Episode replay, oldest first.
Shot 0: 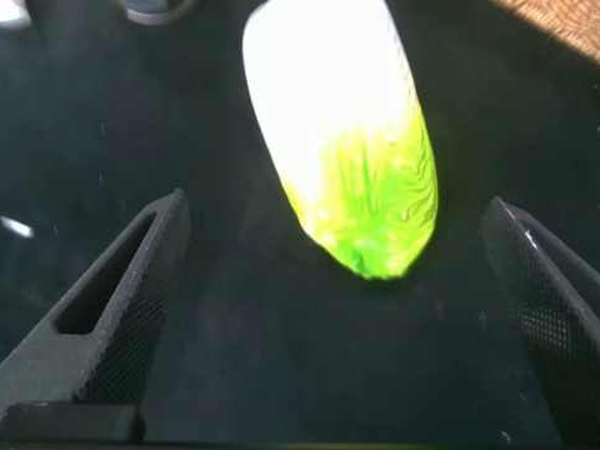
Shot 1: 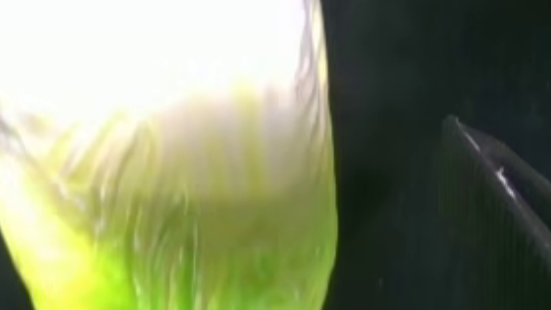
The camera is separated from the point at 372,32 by 19.3cm.
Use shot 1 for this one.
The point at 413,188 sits 22.1cm from the camera.
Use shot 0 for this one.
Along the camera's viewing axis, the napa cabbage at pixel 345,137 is 19.6cm out.
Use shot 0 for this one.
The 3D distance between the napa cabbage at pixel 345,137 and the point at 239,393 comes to 19.8cm.
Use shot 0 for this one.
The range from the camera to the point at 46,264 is 27.4cm.
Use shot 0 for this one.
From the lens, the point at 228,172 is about 26.3cm away.
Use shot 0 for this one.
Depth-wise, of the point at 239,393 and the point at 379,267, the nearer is the point at 379,267.
